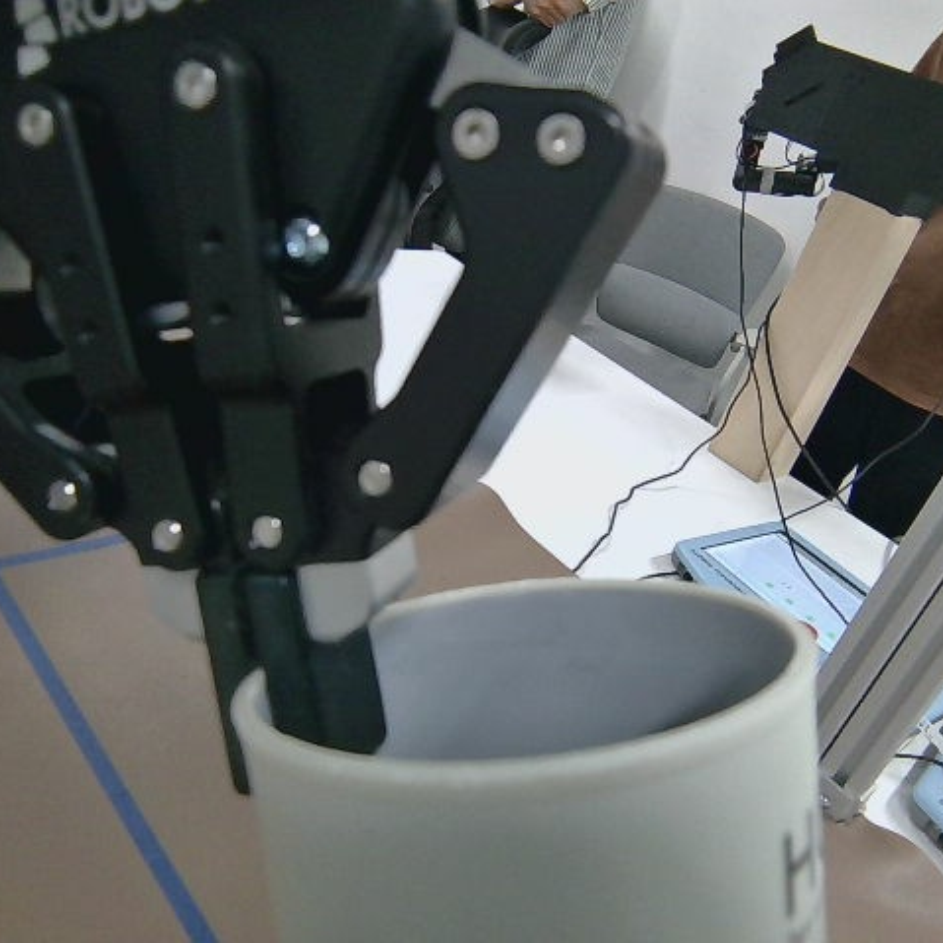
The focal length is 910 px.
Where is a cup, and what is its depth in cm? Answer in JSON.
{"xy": [593, 774], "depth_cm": 11.5}
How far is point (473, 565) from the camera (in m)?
0.728
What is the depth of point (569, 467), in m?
1.162
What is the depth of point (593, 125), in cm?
11.3
